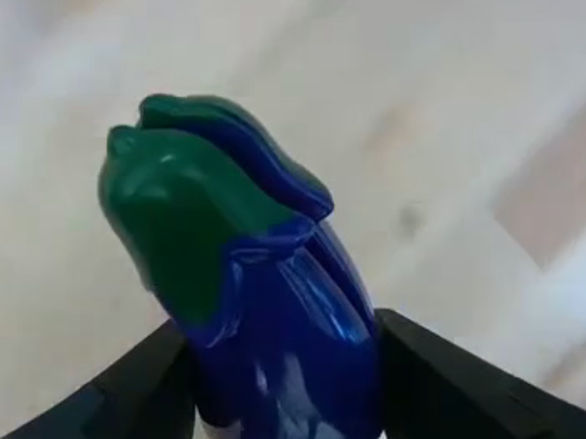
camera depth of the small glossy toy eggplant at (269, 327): 2.9 in.
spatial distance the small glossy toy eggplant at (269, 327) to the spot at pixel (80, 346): 4.7 in.
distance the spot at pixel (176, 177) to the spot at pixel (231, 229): 0.4 in.
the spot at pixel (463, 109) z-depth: 7.8 in.
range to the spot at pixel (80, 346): 6.7 in.
